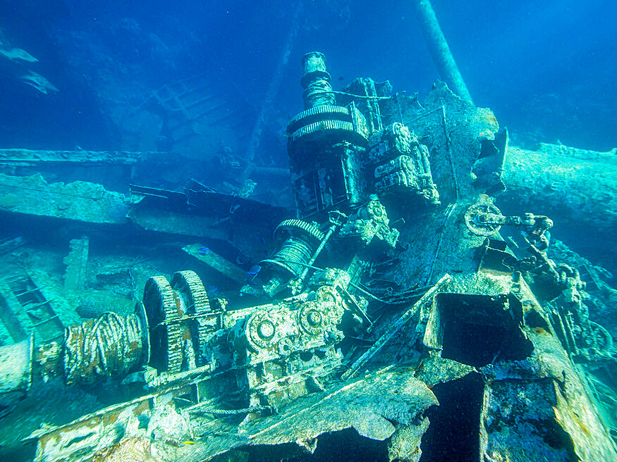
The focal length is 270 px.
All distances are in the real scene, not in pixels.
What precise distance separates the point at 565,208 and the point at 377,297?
5.69 m

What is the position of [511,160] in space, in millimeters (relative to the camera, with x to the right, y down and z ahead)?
(5299, -1835, 6829)

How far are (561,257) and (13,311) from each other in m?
11.5

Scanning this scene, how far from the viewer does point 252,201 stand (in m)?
7.36

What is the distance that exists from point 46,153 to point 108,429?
1467 centimetres

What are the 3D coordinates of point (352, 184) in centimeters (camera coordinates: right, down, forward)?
(88, -93, 531)

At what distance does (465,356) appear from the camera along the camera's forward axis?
9.44ft

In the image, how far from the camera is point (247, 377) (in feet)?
8.52

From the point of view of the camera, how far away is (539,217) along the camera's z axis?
3.77 metres

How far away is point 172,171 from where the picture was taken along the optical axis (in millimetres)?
15549

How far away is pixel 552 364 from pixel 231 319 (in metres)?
3.01

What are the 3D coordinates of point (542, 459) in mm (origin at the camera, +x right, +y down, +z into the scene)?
(1317, 1285, 1482)

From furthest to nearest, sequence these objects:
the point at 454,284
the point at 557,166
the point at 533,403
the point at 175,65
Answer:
1. the point at 175,65
2. the point at 557,166
3. the point at 454,284
4. the point at 533,403

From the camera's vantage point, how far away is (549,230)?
23.2ft

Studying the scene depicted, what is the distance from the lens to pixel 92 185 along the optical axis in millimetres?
8473

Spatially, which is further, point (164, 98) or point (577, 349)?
point (164, 98)

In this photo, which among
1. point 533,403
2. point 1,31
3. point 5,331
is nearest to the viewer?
point 533,403

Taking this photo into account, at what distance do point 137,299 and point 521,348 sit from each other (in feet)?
22.7

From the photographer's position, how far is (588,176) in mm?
6233

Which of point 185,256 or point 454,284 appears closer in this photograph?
point 454,284

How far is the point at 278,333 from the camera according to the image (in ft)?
9.24

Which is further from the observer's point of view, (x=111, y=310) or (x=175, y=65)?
(x=175, y=65)

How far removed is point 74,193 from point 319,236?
7789 mm
